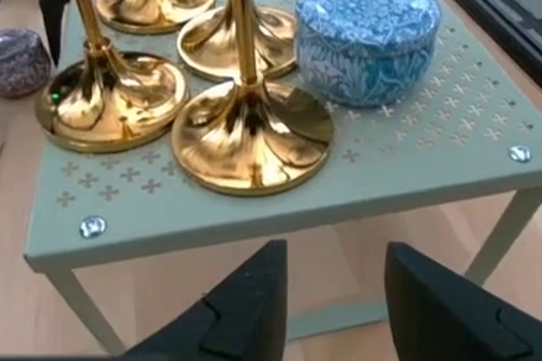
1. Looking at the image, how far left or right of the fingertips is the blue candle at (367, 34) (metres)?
right by 0.017 metres
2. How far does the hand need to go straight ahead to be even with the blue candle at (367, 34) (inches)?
3.9 inches
